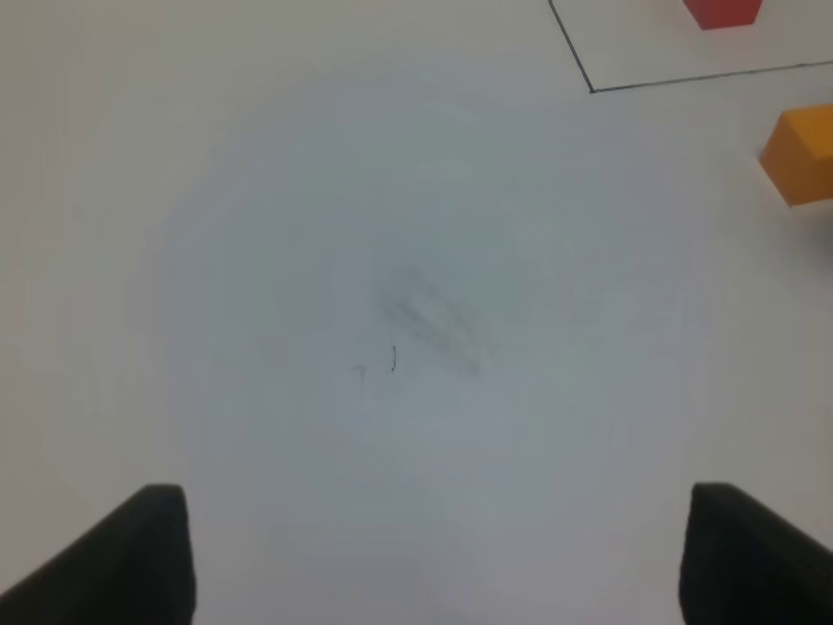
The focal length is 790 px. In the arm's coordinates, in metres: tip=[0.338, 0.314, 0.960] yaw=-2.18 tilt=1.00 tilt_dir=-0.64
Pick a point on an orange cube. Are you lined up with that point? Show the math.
Orange cube: at (799, 154)
Where the gripper would land if it went straight down: below the picture
Offset right in the picture ≈ 0.219 m
Offset up in the picture ≈ 0.279 m
Picture right, in the arm's axes = (cos(yaw), sin(yaw)) = (cos(-2.18), sin(-2.18)) = (-0.572, -0.820)
Picture up, in the arm's axes = (-sin(yaw), cos(yaw)) = (0.820, -0.572)
Move = offset right * picture right + offset up * picture up = 0.219 * (-0.572, -0.820) + 0.279 * (0.820, -0.572) = (0.104, -0.339) m
New position = tip + move = (0.338, 0.314) + (0.104, -0.339) = (0.442, -0.025) m
Distance to move = sqrt(0.104^2 + (-0.339)^2) = 0.355 m
Lined up (within 0.02 m)? 0.355 >= 0.02, so no
